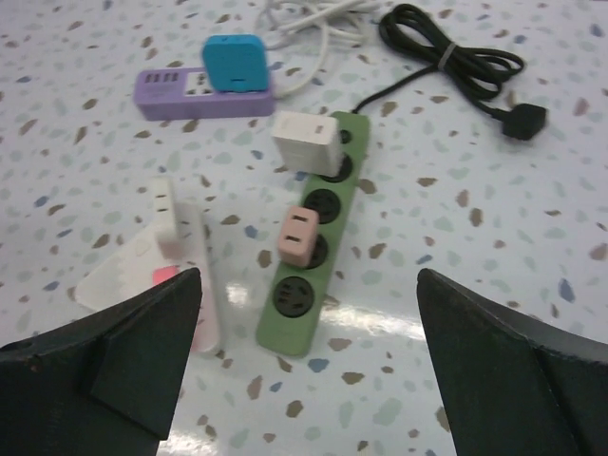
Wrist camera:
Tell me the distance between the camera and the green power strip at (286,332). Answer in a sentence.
The green power strip at (286,332) lies at roughly 12.5 in from the camera.
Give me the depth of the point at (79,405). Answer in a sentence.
From where the picture was taken, the point at (79,405) is about 2.8 in away.
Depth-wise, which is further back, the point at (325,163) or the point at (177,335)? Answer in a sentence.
Between the point at (325,163) and the point at (177,335), the object deeper in the scene is the point at (325,163).
